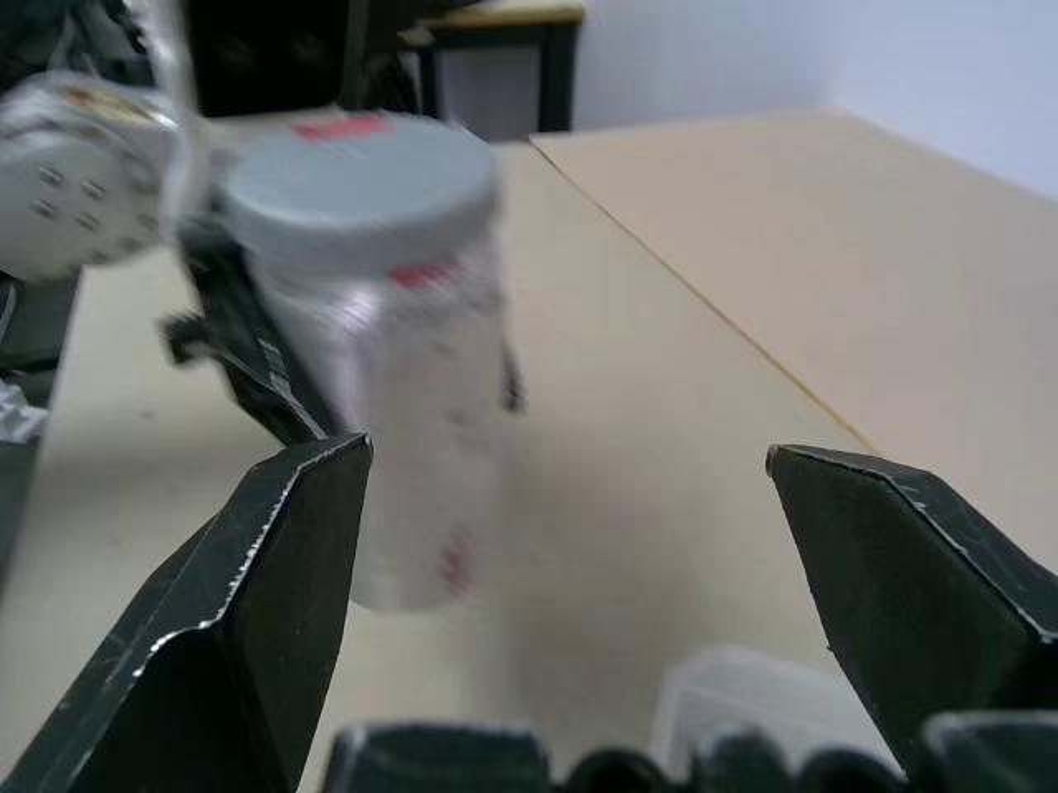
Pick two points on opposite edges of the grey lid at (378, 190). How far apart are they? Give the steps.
True span: about 5.0 cm
Edges: (229, 215), (495, 171)
Span in the image = sqrt((495 - 229)^2 + (215 - 171)^2) = 270 px
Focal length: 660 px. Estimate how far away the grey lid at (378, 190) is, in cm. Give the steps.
Depth = focal length * true span / span in the image = 660 * 5.0 / 270 = 12.2 cm
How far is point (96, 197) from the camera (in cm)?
20.1
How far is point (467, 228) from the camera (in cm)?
12.0
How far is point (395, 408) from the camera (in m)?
0.125
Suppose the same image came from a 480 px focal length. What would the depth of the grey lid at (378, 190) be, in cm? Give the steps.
Depth = focal length * true span / span in the image = 480 * 5.0 / 270 = 8.9 cm
